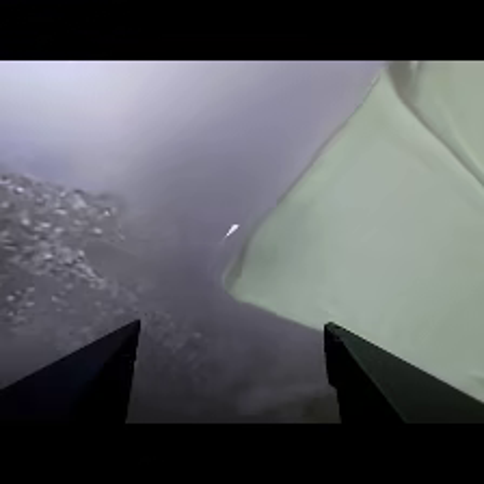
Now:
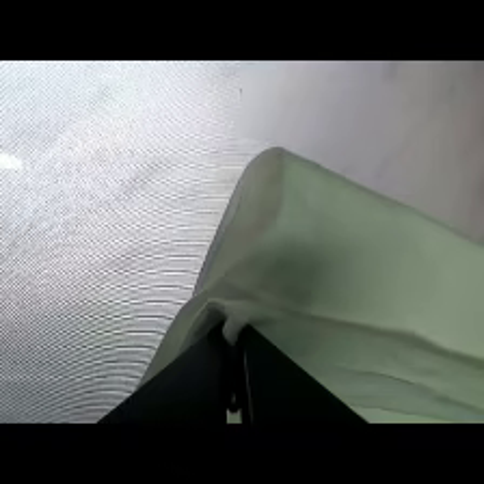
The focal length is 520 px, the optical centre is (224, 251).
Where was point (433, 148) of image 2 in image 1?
out of view
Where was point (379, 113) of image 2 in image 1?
out of view
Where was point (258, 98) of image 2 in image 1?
out of view
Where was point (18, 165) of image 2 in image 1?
out of view
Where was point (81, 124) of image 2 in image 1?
out of view
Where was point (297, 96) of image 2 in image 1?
out of view
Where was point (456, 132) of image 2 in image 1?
out of view
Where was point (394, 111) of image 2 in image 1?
out of view
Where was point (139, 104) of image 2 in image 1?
out of view
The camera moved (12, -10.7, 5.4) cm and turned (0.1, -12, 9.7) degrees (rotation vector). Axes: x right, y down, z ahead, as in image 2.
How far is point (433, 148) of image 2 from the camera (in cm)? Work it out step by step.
In image 1: out of view, so can't triangulate
Estimated depth ~ 26.2 cm
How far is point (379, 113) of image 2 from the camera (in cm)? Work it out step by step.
In image 1: out of view, so can't triangulate
Estimated depth ~ 24.1 cm
